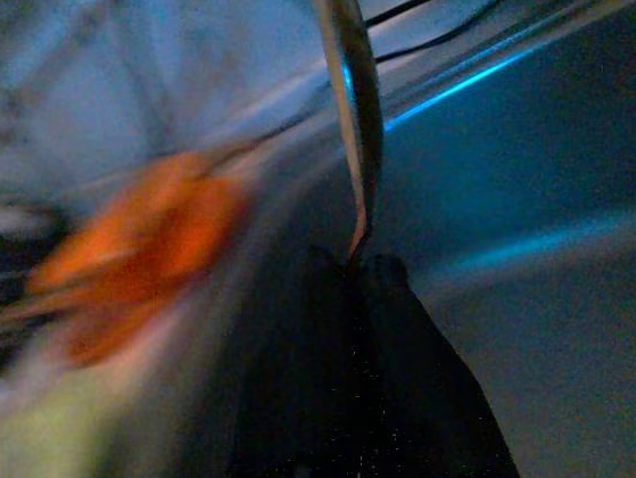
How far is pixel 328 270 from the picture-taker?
0.278 feet

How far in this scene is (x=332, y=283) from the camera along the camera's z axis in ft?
0.266

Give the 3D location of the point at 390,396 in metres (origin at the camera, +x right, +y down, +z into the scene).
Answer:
(0.010, 0.022, 0.063)

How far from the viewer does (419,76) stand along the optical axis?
0.340 metres

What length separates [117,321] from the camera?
38.0cm

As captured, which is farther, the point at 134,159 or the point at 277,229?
the point at 134,159

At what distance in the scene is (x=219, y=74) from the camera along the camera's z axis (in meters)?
0.439

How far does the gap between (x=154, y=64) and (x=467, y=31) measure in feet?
0.947

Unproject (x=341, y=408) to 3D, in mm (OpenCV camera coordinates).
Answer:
(3, 23, 61)

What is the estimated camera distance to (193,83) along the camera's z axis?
1.477 ft

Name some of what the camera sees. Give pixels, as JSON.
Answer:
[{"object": "thin pale wooden utensil", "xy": [348, 85]}]

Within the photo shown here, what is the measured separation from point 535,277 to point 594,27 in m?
0.179

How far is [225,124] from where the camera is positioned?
48.1 centimetres

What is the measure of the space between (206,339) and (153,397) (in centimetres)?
4.6

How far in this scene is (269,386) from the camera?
64mm

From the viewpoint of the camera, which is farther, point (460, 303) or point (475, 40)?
point (460, 303)

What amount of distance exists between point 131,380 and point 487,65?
1.023 ft

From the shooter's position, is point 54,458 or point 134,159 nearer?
point 54,458
